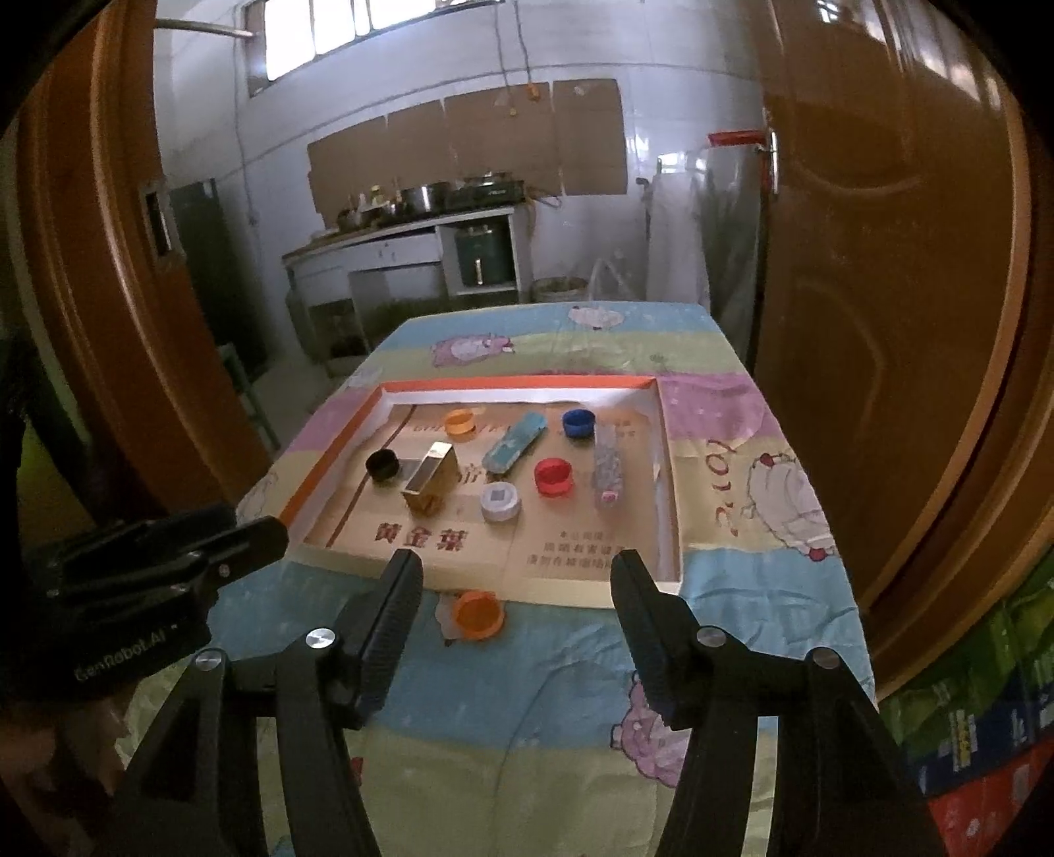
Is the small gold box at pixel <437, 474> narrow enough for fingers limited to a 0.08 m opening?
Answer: Yes.
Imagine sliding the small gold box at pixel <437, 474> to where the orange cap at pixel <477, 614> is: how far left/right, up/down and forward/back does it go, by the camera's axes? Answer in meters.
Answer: 0.042 m right; 0.081 m down; 0.094 m back.
